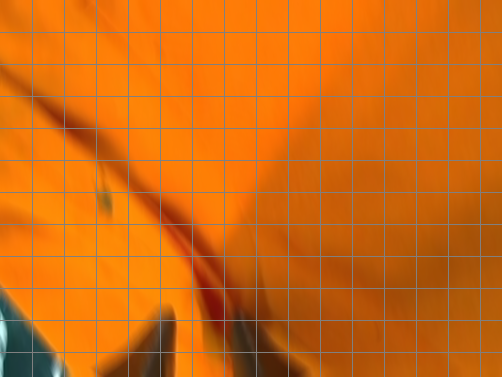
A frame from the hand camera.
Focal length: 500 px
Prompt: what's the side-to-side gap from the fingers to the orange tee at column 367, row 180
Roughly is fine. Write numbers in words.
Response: Right by forty-six millimetres

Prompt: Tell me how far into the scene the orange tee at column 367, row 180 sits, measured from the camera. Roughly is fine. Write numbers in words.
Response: One hundred thirty-six millimetres

